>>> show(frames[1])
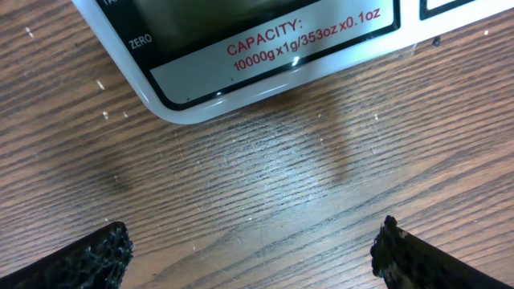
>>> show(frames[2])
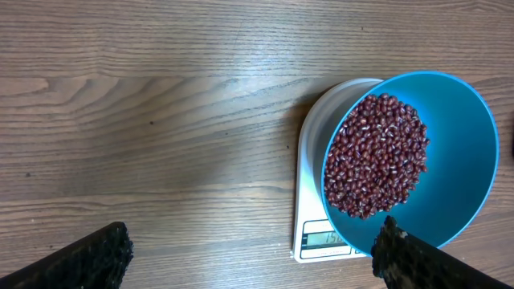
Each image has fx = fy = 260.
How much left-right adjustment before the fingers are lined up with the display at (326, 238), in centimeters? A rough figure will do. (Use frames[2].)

8 right

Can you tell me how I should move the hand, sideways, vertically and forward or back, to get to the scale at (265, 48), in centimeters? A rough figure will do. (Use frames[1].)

0 right, then 6 up, then 0 forward

